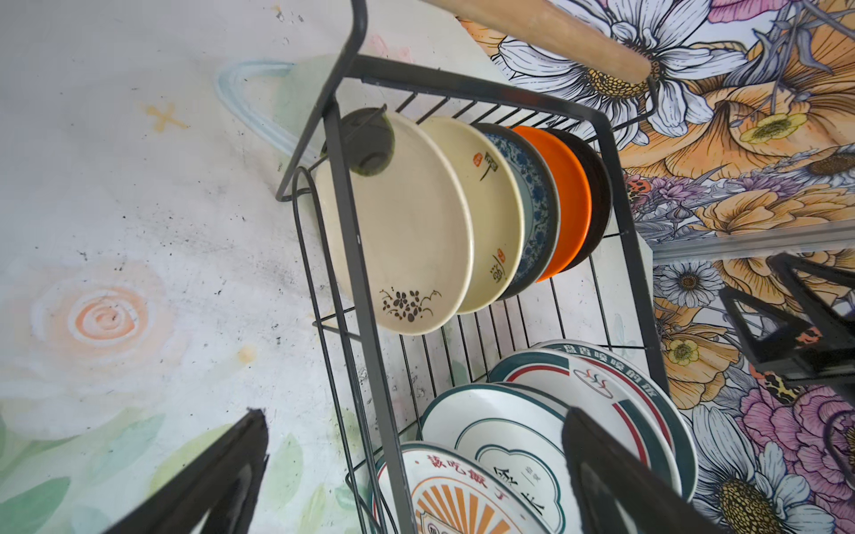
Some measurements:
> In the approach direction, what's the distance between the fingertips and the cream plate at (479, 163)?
about 15 cm
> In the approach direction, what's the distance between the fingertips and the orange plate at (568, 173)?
about 20 cm
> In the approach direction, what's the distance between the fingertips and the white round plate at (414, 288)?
about 11 cm
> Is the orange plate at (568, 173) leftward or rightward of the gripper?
right
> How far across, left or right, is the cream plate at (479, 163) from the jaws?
5 cm to the right
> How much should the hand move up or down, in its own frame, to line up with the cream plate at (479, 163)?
5 cm up
